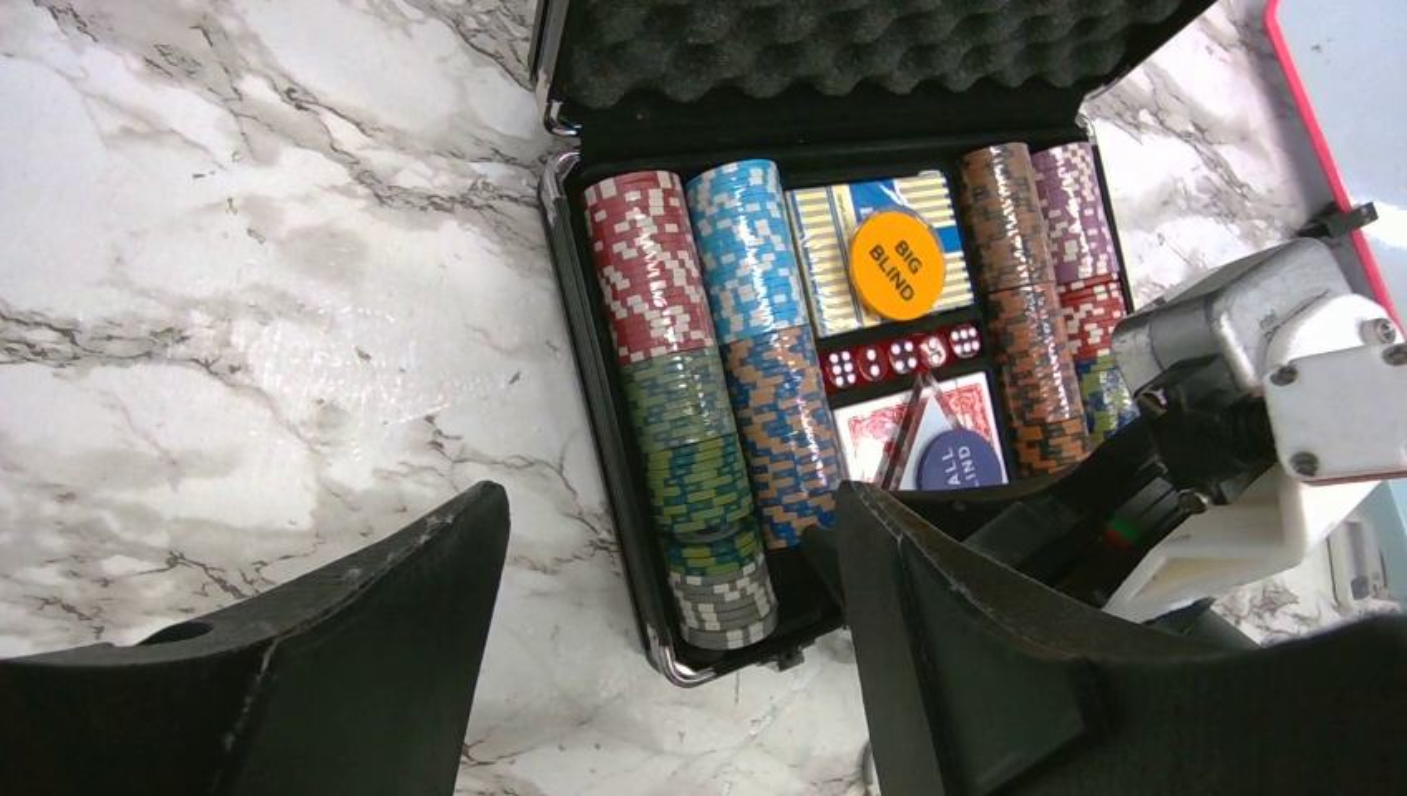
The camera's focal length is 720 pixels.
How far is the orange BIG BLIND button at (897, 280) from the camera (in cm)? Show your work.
Real size ≈ 4.9 cm
Edge pixels: (897, 211), (897, 319)
Size in the image = 319 - 211 = 108 px
Depth = focal length · real size / size in the image = 720 · 4.9 / 108 = 32.7 cm
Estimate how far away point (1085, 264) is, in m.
0.36
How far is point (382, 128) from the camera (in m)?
0.27
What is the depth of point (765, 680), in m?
0.32
